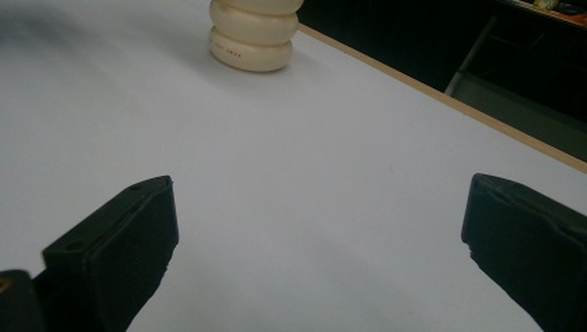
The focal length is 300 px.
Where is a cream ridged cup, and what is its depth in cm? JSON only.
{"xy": [254, 31], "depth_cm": 31.9}
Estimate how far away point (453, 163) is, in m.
0.299
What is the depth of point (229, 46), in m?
0.334
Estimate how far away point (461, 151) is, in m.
0.322
